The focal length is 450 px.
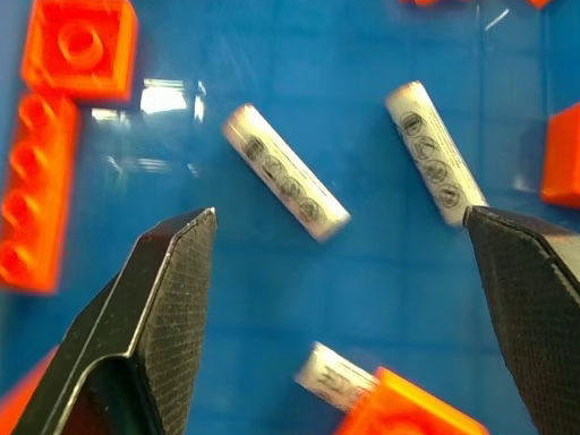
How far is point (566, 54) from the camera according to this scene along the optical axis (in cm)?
16.3

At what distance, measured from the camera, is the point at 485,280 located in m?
0.10

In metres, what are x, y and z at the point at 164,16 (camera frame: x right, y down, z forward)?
(-0.046, -0.074, 0.160)

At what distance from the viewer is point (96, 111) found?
153mm

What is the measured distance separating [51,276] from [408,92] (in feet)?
0.43

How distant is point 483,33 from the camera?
0.547 ft

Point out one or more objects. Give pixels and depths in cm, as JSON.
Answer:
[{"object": "batteries", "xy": [288, 187], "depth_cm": 14.3}]

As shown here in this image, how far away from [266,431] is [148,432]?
8.7cm

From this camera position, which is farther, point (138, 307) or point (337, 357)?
point (337, 357)

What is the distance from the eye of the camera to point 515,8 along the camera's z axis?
168 mm

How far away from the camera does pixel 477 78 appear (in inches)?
6.47

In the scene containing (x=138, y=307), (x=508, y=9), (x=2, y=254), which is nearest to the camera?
(x=138, y=307)

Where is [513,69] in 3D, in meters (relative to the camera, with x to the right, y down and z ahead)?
(0.083, -0.055, 0.165)

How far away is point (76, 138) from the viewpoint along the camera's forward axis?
0.15 metres

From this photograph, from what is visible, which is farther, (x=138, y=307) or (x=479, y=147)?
(x=479, y=147)

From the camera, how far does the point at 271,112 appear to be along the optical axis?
0.16 meters

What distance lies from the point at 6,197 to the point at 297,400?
112mm

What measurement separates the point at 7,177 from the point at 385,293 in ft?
0.42
